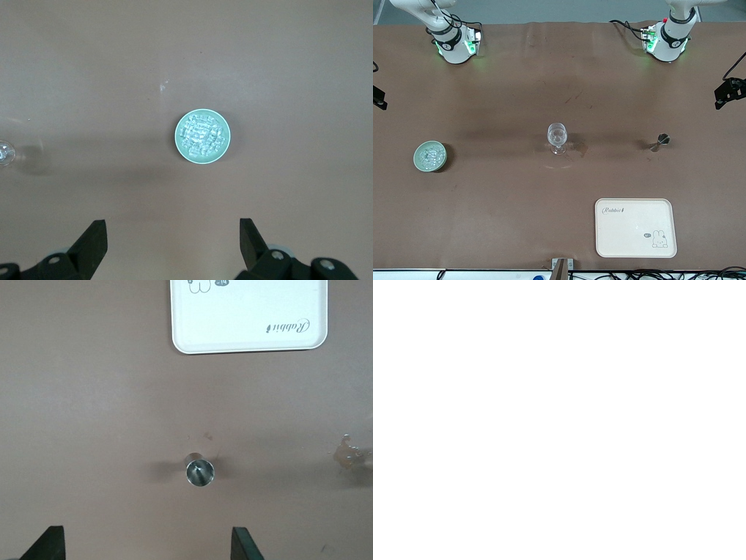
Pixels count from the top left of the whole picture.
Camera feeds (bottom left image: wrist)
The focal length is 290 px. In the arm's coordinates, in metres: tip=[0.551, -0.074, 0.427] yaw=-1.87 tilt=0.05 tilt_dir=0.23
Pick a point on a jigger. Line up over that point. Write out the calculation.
Jigger: at (198, 472)
Going straight down, the gripper lands at: (166, 457)
Gap right in the image ≈ 0.056 m
Gap up in the image ≈ -0.014 m
Image right, in the arm's axes = (cos(yaw), sin(yaw)) = (cos(-1.87), sin(-1.87)) = (-0.295, -0.956)
Image up, in the arm's axes = (-sin(yaw), cos(yaw)) = (0.956, -0.295)
Move = gap right × image right + gap up × image up = 0.056 × (-0.295, -0.956) + (-0.014) × (0.956, -0.295) = (-0.030, -0.049) m
New position = tip + move = (0.551, -0.074) + (-0.030, -0.049) = (0.521, -0.123) m
Distance to move = √((-0.030)² + (-0.049)²) = 0.057 m
Lined up before moving (within 0.02 m)? 0.057 ≥ 0.02, so no
